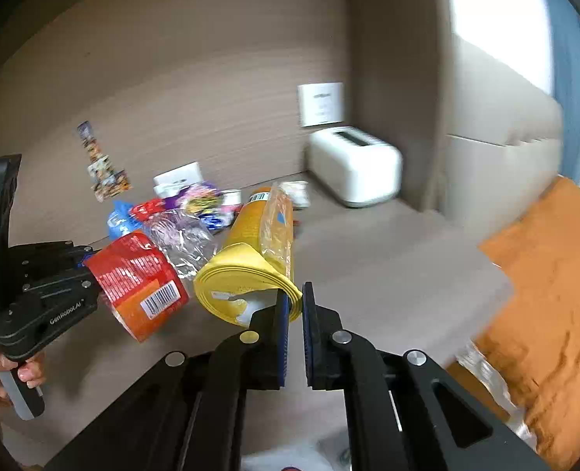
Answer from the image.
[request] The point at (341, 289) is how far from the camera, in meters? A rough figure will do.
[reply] 0.26 m
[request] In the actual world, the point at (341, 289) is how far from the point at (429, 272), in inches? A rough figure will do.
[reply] 5 in
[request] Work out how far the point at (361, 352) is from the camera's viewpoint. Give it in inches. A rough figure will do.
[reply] 3 in
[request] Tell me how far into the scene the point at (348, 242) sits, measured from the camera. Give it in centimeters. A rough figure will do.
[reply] 32 cm
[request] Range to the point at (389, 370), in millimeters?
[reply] 64 mm
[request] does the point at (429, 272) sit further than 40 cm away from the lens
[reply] No
